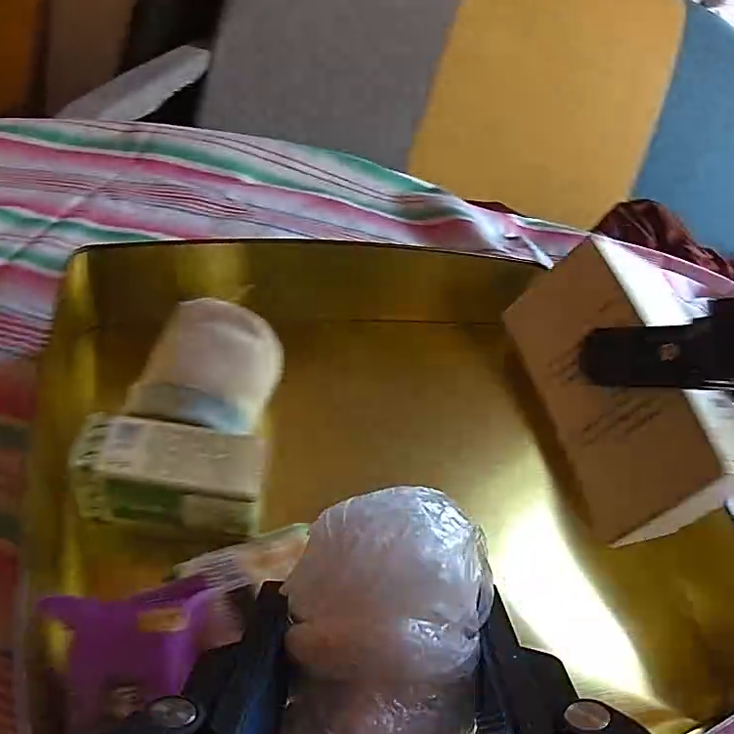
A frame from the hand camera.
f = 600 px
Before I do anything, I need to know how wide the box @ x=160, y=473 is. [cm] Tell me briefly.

3.9 cm or so.

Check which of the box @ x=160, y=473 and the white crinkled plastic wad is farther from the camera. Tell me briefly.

The box.

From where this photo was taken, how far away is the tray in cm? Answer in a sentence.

Its depth is about 31.8 cm.

